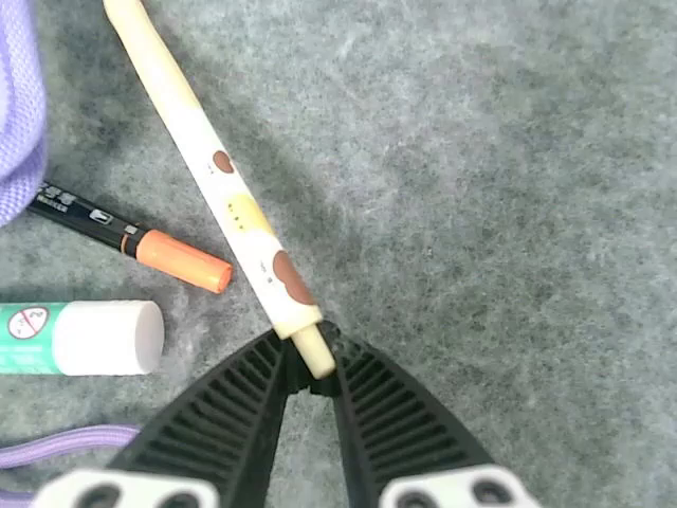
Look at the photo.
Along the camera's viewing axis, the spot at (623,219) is 14.3 cm out.
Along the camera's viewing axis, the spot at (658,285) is 13.9 cm out.
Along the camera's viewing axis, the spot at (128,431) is 13.6 cm out.
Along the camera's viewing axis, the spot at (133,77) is 15.6 cm out.
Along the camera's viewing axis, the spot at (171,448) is 8.3 cm out.
